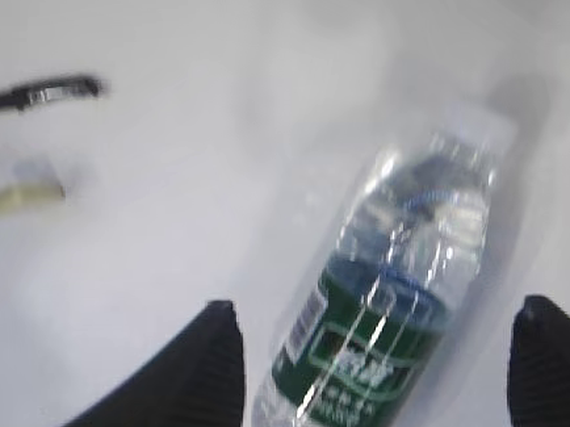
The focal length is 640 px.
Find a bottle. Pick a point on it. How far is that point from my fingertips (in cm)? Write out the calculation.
Where the fingertips would meet: pixel (371, 316), depth ≈ 12.1 cm
Bottle: pixel (403, 266), depth ≈ 25.6 cm
Forward = object depth - fingertip depth = 25.6 - 12.1 = 13.5 cm
Right of the fingertips ≈ 1.2 cm
Down from the fingertips ≈ 0.8 cm
Total distance = √(forward² + right² + down²) = √(13.5² + 1.2² + 0.8²) = 13.6 cm
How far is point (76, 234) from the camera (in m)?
0.346
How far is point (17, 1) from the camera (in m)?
0.346
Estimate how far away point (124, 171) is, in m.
0.338
